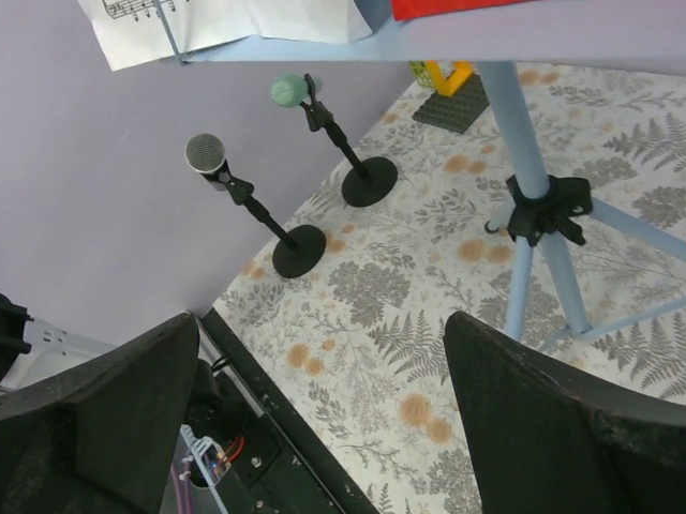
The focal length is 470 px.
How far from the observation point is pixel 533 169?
31.5cm

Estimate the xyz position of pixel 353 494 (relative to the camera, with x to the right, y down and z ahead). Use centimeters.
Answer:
(1.2, 28.7, 55.6)

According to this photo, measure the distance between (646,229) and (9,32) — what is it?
2.513 ft

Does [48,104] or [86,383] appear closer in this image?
[86,383]

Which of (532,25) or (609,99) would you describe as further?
(609,99)

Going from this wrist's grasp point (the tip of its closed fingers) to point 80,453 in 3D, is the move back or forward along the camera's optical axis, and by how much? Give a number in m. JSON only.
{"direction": "back", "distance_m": 0.075}

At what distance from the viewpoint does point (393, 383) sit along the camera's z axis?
0.609 m

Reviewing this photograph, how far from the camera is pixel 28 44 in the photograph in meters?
0.613

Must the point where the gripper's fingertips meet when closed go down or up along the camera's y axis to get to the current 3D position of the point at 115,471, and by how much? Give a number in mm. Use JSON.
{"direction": "down", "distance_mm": 21}

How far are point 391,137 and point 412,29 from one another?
0.737 meters

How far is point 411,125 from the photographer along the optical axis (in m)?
0.894

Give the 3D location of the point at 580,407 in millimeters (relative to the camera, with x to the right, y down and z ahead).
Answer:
(36, 23, 72)

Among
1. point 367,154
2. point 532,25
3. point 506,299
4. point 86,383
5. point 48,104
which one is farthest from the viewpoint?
point 367,154

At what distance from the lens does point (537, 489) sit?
8.4 cm

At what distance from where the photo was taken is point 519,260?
351 mm

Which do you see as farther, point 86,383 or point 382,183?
point 382,183

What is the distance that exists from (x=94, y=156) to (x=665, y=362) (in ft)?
2.626

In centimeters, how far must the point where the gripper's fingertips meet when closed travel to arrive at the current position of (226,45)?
18.9

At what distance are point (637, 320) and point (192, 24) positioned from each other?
1.685 ft

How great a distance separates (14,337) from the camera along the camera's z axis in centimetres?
44.5

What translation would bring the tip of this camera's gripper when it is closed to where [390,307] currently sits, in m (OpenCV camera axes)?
(0.076, 0.054, 0.531)

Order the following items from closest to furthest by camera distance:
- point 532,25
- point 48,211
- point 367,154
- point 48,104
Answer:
1. point 532,25
2. point 48,104
3. point 48,211
4. point 367,154

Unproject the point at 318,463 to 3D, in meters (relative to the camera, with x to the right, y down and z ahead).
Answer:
(-0.032, 0.270, 0.601)

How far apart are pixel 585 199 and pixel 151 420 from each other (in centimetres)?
31.8

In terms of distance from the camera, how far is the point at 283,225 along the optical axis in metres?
0.971

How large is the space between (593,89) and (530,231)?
519 millimetres

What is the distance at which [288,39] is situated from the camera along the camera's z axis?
0.748ft
